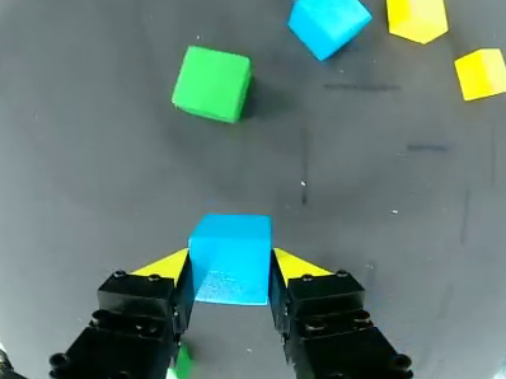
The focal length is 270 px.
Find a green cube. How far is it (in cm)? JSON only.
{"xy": [214, 78], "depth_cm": 11.7}
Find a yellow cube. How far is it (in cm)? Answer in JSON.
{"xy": [417, 18], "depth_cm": 11.4}
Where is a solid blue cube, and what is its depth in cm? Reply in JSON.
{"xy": [327, 18], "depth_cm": 11.5}
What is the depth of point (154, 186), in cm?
15.1
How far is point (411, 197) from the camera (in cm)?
14.3
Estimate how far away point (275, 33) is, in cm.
14.5
